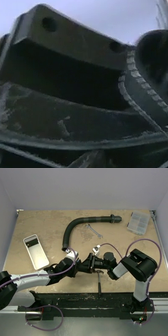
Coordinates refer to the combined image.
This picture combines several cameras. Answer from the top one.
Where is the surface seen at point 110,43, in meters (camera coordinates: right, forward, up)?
(0.013, 0.174, 0.019)

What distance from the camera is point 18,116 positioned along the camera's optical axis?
0.14 meters

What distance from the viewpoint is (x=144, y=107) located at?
0.14 meters

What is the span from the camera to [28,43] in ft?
0.52

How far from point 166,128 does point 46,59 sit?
6.0 centimetres

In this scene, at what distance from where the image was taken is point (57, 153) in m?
0.16

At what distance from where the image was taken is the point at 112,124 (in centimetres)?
15.1

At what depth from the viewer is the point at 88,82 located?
6.78 inches

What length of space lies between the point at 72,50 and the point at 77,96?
0.02 meters

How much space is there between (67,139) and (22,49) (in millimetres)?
44

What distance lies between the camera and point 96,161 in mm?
126

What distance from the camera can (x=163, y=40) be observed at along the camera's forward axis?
5.12 inches

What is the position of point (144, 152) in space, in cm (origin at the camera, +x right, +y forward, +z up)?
(2.8, 16.6, -3.1)

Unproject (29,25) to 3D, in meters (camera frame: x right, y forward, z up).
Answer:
(-0.022, 0.162, 0.025)

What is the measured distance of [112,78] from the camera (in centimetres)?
17.0

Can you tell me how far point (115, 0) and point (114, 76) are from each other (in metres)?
0.53
